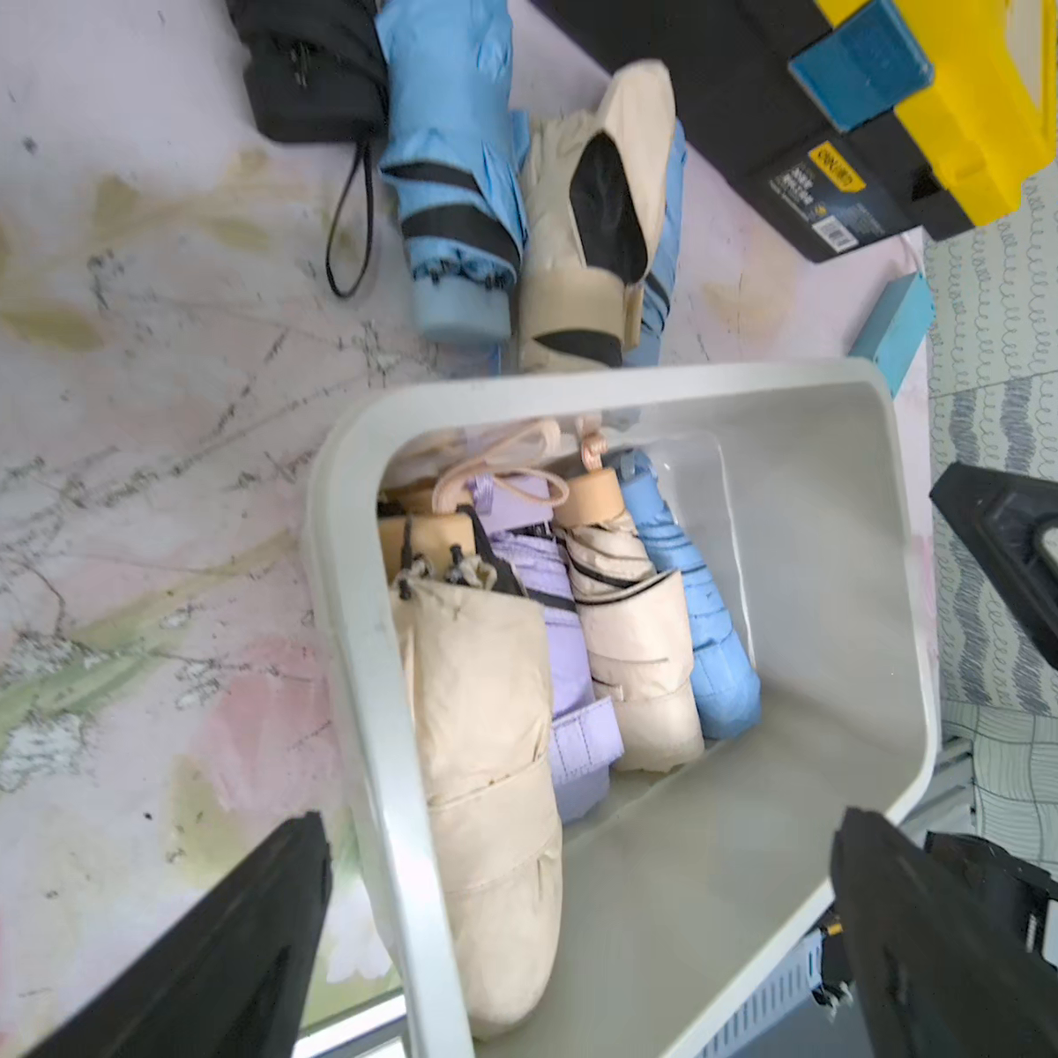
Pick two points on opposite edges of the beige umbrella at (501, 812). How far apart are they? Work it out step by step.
Physical size ~ 14.7 cm
Opposite edges: (460, 558), (533, 1009)
Size in the image = sqrt((533 - 460)**2 + (1009 - 558)**2) = 457 px
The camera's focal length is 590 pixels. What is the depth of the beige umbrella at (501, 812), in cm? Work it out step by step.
Distance from the camera = focal length * physical size / size in the image = 590 * 14.7 / 457 = 19.0 cm
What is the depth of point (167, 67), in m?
0.247
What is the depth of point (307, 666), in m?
0.268
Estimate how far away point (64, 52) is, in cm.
22.6
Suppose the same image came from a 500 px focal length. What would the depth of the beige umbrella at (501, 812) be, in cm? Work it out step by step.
Distance from the camera = focal length * physical size / size in the image = 500 * 14.7 / 457 = 16.1 cm
